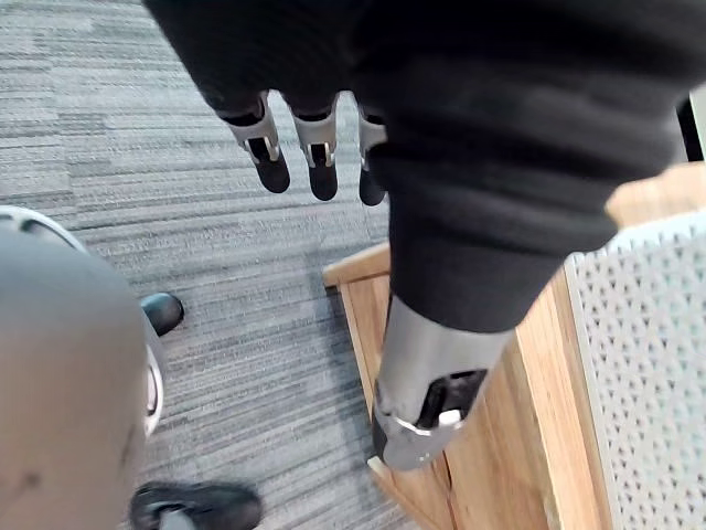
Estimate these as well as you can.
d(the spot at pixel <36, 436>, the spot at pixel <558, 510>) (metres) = 0.306
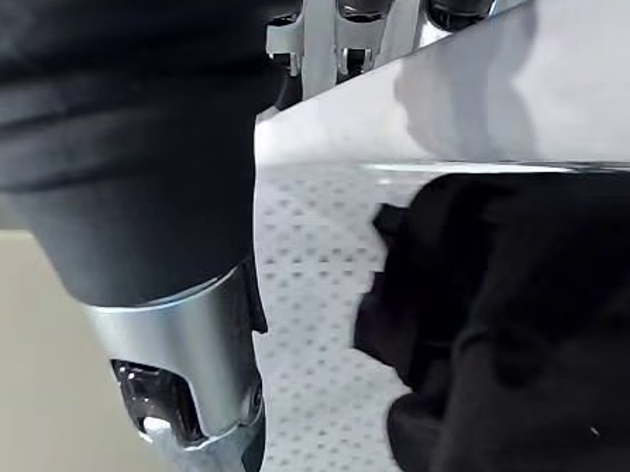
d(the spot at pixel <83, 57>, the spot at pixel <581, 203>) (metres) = 0.104
